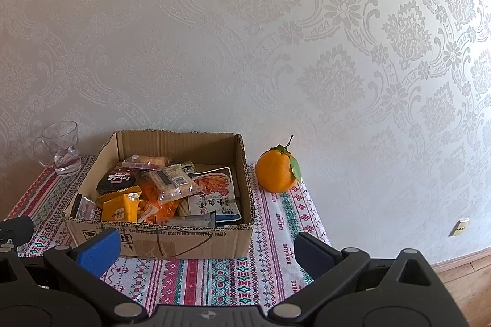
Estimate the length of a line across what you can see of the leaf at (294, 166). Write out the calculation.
True span ≈ 4.8 cm
Opposite edges: (291, 156), (299, 181)
Span in the image = sqrt((299 - 291)^2 + (181 - 156)^2) = 26 px
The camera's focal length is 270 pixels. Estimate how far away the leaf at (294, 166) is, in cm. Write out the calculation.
Distance from the camera = focal length * true span / span in the image = 270 * 4.8 / 26 = 49.8 cm
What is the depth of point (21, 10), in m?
0.377
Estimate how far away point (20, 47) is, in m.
0.421
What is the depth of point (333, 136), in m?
0.540
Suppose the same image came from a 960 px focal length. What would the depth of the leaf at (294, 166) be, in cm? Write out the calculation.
Distance from the camera = focal length * true span / span in the image = 960 * 4.8 / 26 = 177.2 cm
